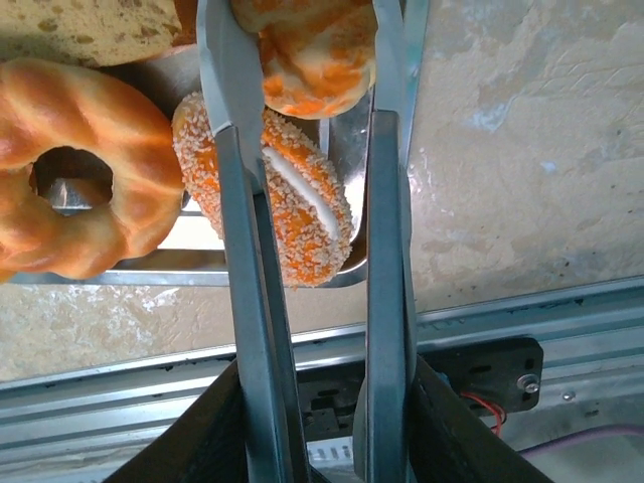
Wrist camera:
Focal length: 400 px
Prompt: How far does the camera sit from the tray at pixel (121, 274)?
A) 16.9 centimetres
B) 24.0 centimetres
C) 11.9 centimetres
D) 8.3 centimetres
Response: B

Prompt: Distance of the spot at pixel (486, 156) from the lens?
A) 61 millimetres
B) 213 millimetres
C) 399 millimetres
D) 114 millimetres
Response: B

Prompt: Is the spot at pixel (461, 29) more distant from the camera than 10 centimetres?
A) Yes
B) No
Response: A

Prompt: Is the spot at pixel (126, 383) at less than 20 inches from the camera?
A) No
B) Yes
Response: B

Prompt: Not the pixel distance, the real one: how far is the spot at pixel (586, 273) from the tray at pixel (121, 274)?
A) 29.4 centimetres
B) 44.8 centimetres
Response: A

